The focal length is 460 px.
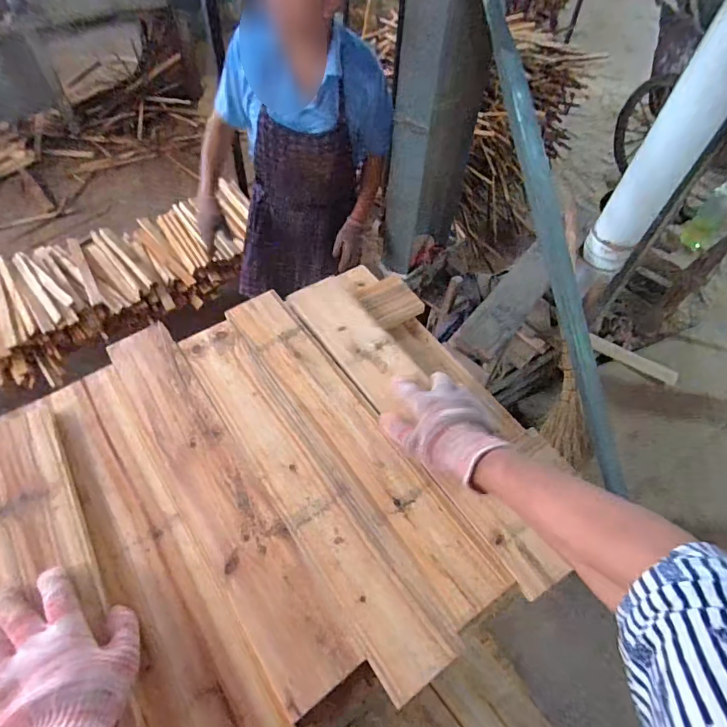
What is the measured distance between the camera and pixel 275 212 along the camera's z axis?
1546 millimetres

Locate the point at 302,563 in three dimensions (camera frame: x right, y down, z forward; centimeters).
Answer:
(-6.4, 21.0, 47.8)

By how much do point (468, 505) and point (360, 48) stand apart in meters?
1.229

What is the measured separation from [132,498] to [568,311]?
1.214 meters

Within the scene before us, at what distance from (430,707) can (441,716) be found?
0.031 metres

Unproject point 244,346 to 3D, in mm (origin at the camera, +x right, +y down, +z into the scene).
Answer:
(-169, -24, 649)

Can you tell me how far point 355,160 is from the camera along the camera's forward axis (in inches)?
56.96

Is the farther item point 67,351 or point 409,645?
point 67,351

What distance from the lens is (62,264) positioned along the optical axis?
2.230 m

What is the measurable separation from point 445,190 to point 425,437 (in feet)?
4.431

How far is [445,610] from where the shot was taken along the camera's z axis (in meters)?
0.451

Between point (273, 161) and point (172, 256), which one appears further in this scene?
point (172, 256)

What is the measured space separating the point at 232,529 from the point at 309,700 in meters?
0.178

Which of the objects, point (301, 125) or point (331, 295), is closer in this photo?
point (331, 295)

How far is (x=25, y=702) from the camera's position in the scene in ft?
1.181

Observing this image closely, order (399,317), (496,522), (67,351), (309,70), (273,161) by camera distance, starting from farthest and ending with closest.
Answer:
(67,351) → (273,161) → (309,70) → (399,317) → (496,522)

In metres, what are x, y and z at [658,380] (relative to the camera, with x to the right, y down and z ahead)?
(1.477, 0.083, 2.285)

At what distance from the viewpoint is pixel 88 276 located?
2.183 metres

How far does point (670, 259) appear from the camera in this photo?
6.962 ft

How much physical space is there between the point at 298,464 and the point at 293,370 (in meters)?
0.140

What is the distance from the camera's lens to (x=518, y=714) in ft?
3.792

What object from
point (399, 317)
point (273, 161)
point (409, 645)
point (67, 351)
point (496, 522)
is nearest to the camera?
point (409, 645)

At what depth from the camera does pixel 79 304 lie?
2037mm
